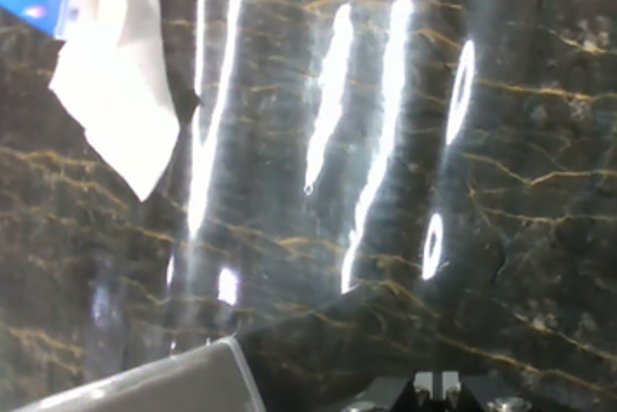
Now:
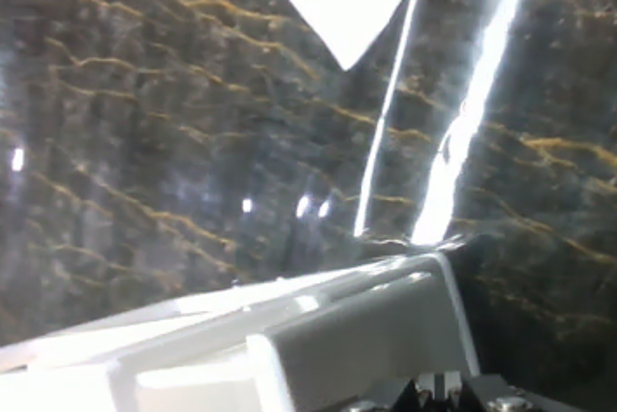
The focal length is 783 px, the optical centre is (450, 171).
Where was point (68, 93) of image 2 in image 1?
out of view
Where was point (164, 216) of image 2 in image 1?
[25, 333]
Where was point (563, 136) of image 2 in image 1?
[304, 235]
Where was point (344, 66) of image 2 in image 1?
[141, 196]
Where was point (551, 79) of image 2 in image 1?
[288, 193]
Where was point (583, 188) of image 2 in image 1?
[322, 274]
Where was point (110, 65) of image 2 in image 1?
out of view
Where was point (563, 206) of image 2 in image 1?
[310, 288]
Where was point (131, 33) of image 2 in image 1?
out of view
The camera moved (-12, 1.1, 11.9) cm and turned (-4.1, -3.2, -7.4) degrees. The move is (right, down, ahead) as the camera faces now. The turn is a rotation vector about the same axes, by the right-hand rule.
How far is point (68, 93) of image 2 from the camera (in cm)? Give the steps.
In image 1: out of view, so can't triangulate
Depth ≈ 57.6 cm
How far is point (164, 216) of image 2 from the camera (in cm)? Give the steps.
In image 1: (25, 333)
Lens distortion: small
Corrected for the turn = (25, 333) rotated by (4.1, 3.2, 7.4) degrees = (71, 221)
Disparity in x = 71 - 164 = -93 px
Pixels from centre = 71 - 450 = -379 px
Depth = (focal length × move right - pixels from centre × move ahead) / disparity = (783 × (-12) - (-379) × 11.9) / (-93) = (-9396 - (-4510.1)) / (-93) = -4885.9 / (-93) = 52.5 cm
